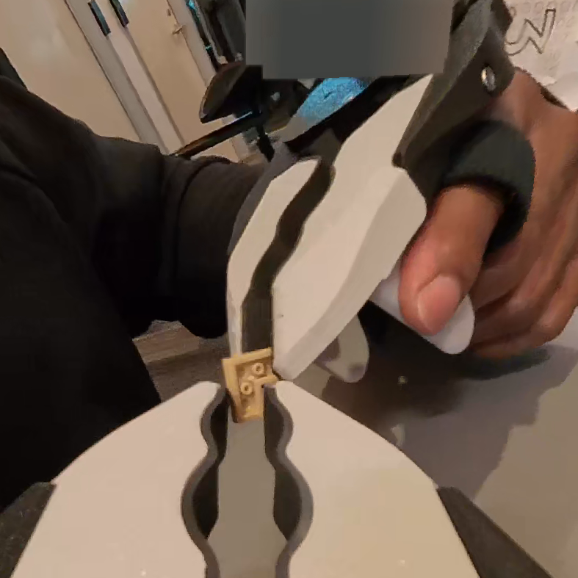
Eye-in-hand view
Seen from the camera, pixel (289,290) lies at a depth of 14.8 cm.
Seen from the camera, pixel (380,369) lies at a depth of 29.5 cm.
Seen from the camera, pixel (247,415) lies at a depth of 13.8 cm.
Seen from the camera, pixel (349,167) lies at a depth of 17.4 cm.
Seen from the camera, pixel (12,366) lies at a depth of 26.9 cm.
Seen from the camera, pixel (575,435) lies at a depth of 21.2 cm.
